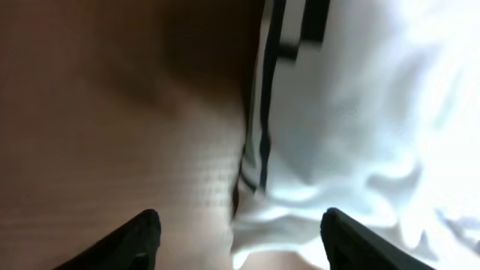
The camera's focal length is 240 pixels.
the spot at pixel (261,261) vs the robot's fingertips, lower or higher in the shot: lower
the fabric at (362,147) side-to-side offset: 3 in to the right
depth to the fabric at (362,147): 6 in
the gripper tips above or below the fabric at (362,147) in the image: below
